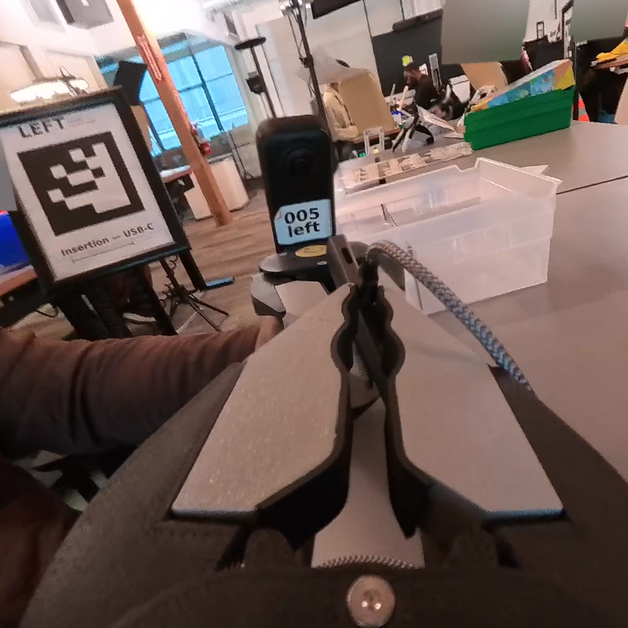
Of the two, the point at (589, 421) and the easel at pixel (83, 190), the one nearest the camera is the point at (589, 421).
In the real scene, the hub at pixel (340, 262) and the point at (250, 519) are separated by 5.2 inches, point to point.
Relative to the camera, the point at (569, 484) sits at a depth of 2.4 inches.
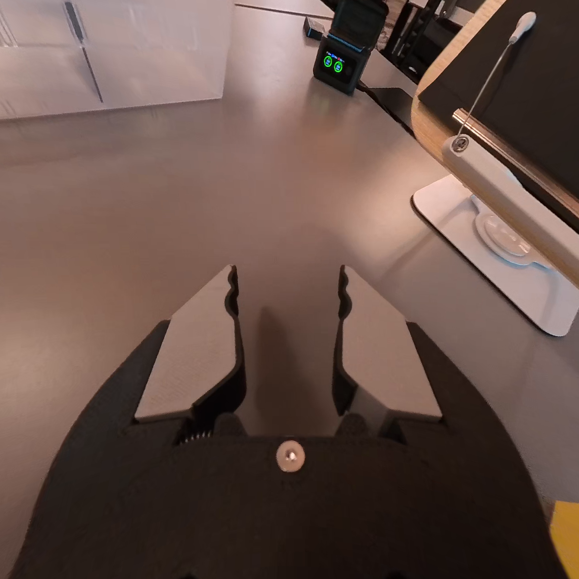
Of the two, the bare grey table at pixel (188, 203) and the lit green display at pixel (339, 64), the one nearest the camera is the bare grey table.
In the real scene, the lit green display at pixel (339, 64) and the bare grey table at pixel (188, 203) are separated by 14.1 inches, point to point.
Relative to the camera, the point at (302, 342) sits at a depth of 7.3 inches.
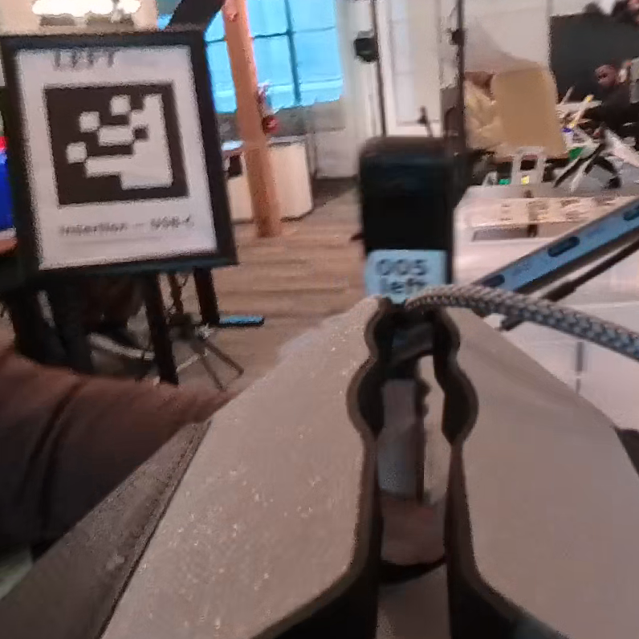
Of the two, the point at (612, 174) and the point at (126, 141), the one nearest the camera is the point at (126, 141).
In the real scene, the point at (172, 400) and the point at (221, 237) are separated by 17.1 inches, point to point.
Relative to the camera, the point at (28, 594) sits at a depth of 2.9 inches.
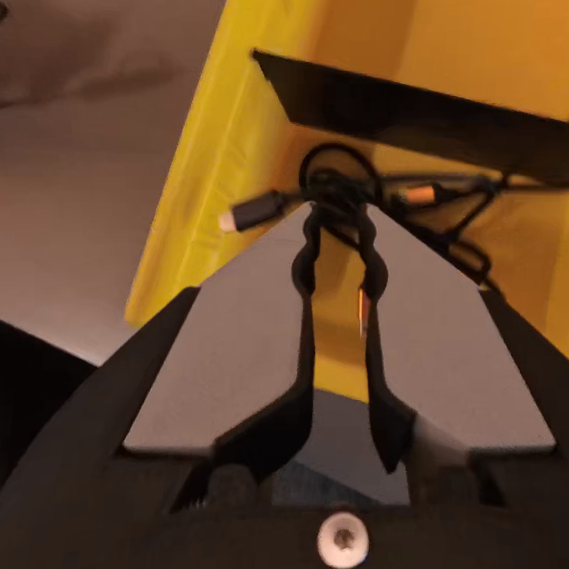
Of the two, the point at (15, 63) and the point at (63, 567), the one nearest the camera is the point at (63, 567).
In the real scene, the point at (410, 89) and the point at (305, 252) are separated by 5.0 inches, point to point.
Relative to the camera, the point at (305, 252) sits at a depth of 4.2 inches.
